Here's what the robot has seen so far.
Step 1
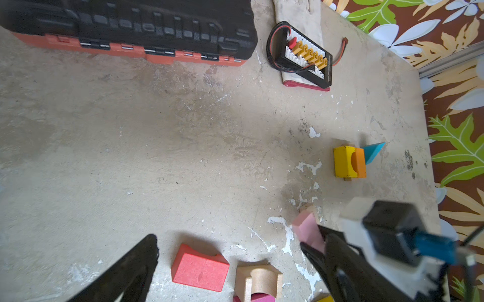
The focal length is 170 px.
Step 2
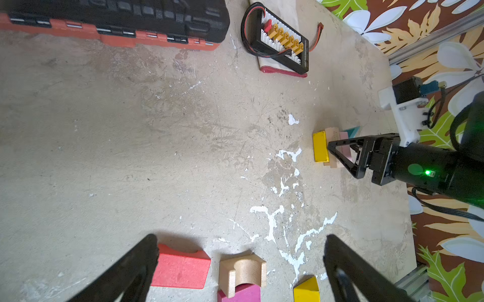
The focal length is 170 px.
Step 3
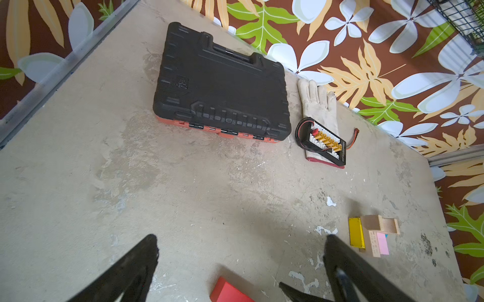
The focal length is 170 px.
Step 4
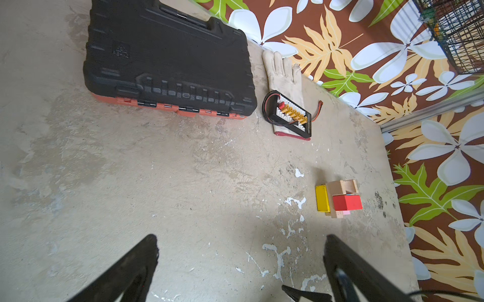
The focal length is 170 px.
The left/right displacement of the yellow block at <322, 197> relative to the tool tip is 20 cm to the right.
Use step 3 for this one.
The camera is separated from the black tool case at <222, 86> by 32 cm.
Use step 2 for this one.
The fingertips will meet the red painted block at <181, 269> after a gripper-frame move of 6 cm to the left, 11 cm down and 5 cm forward.
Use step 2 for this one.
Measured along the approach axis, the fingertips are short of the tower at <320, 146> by 25 cm.
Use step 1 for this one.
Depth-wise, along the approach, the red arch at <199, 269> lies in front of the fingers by 6 cm.
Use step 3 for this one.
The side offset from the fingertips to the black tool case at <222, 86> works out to 3 cm to the left.
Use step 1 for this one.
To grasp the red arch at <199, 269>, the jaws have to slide left.
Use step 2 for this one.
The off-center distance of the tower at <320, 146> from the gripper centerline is 17 cm to the right.
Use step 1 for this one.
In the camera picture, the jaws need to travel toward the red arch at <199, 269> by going down.
